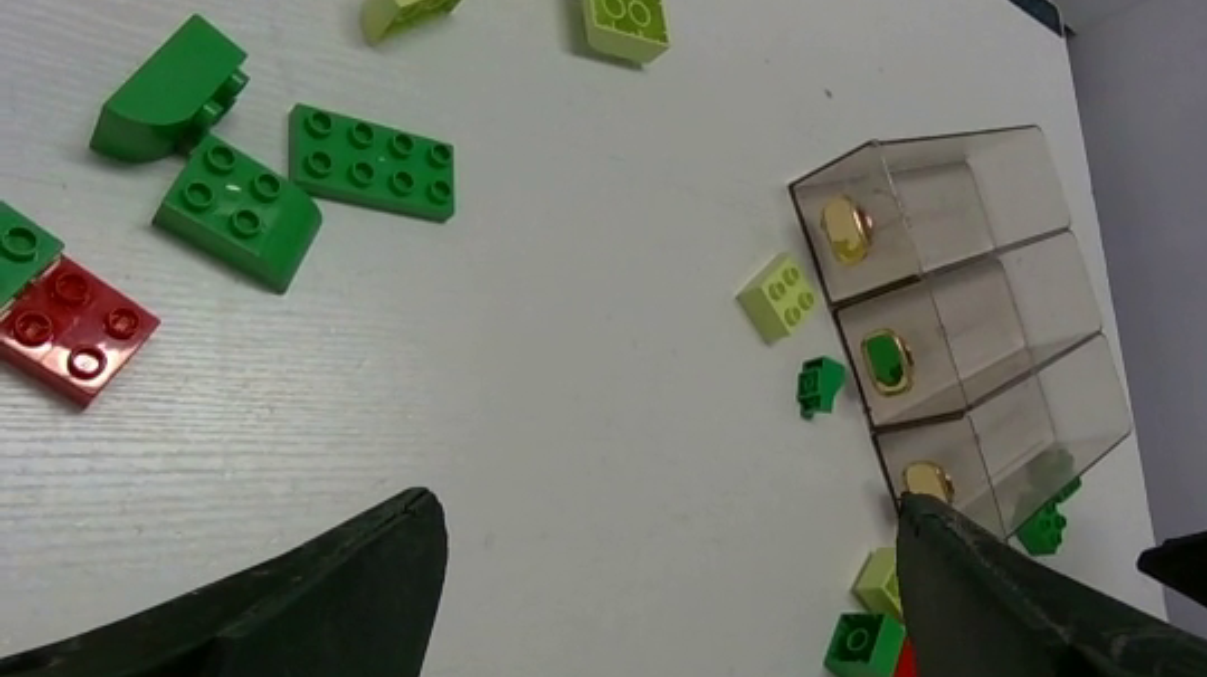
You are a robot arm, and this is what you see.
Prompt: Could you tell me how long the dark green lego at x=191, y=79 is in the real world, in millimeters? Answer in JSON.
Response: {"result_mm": 54}

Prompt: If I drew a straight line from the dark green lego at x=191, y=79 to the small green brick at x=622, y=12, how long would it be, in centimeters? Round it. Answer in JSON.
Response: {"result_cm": 22}

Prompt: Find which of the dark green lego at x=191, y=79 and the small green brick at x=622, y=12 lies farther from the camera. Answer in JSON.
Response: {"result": "small green brick"}

